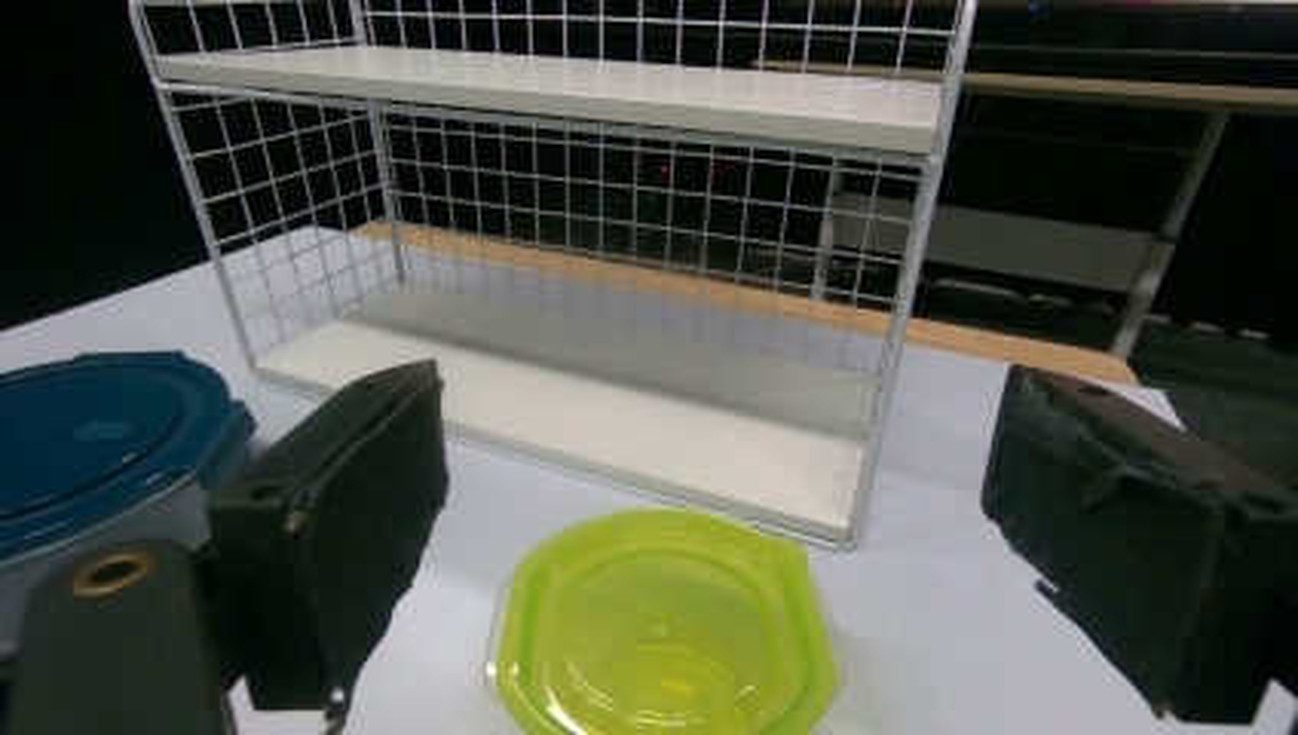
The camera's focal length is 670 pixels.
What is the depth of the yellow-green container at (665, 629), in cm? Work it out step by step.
Actual size ≈ 10.5 cm
Edge pixels: (497, 621), (825, 621)
Apparent size = 825 - 497 = 328 px
Distance from the camera = focal length × actual size / apparent size = 670 × 10.5 / 328 = 21.4 cm
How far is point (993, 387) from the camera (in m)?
0.460
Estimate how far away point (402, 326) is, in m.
0.492
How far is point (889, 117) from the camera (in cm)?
24.3
